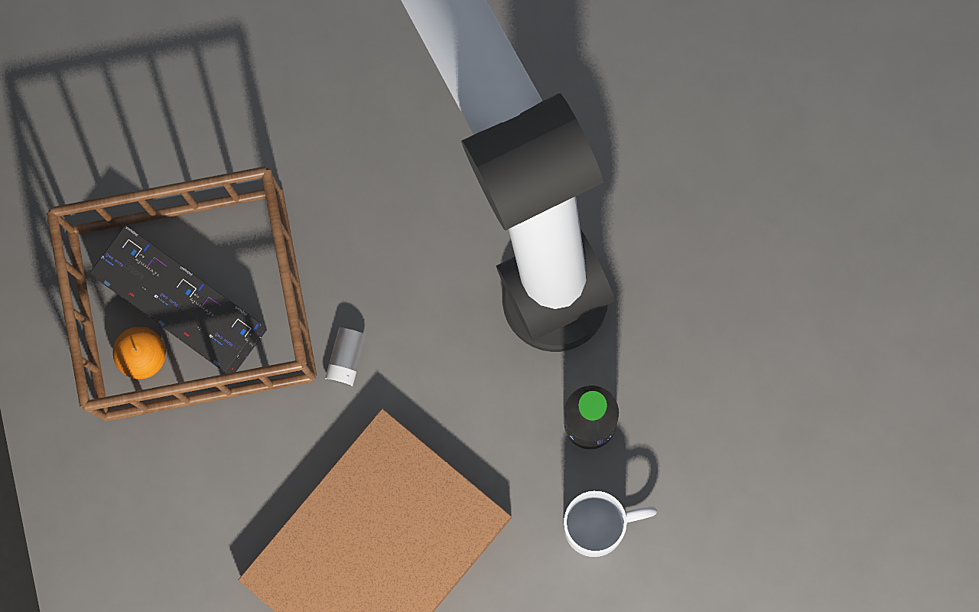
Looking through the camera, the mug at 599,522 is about 10.5 feet away.
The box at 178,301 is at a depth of 10.4 feet.
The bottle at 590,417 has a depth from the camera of 9.8 feet.
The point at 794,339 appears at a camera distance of 10.5 feet.
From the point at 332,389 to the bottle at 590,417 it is 1.2 feet.
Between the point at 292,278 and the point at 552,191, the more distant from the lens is the point at 292,278.
